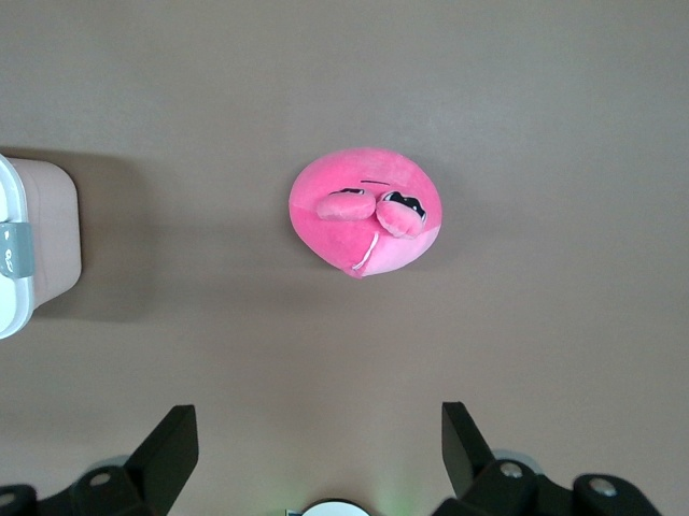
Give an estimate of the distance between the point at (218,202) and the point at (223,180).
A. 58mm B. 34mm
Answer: B
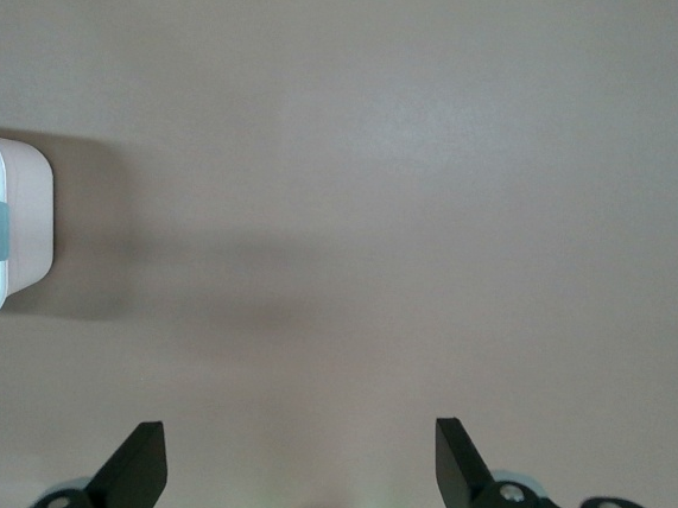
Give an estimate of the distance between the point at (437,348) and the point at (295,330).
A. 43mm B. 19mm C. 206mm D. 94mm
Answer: C
